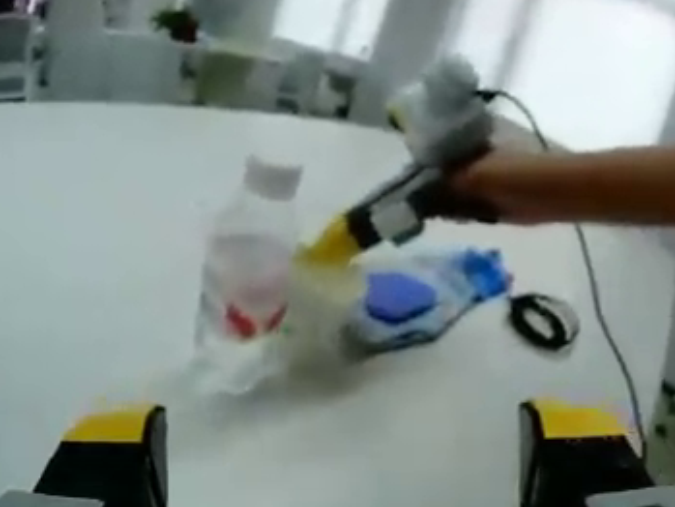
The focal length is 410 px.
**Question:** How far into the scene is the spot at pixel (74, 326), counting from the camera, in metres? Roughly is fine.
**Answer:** Roughly 0.29 metres from the viewpoint.

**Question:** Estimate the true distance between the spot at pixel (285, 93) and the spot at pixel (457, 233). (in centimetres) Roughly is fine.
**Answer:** About 271 centimetres.

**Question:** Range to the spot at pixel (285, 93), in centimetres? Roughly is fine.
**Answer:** Estimated at 308 centimetres.

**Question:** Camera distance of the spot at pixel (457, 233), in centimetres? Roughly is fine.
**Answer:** Depth: 74 centimetres.

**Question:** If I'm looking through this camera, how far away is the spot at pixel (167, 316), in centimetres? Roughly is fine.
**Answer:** Depth: 34 centimetres.

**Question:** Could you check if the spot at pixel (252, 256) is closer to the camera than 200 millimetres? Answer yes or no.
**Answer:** no

